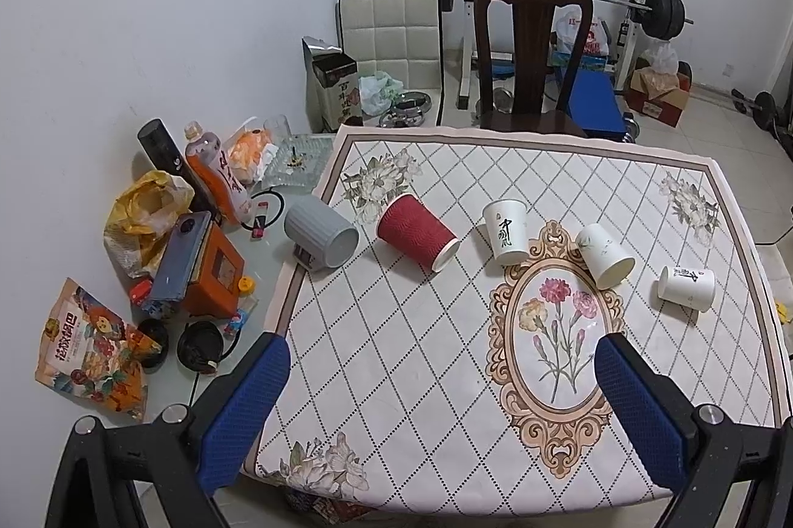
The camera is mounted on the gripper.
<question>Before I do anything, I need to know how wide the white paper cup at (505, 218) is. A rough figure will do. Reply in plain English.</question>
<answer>It's about 60 mm across.</answer>
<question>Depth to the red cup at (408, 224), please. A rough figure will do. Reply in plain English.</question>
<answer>547 mm.</answer>
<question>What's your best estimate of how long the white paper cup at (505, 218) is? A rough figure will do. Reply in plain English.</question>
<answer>Around 101 mm, longest side.</answer>
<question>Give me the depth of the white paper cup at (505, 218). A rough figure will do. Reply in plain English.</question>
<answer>About 562 mm.</answer>
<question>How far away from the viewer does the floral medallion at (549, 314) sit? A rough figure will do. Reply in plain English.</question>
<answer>Somewhere near 529 mm.</answer>
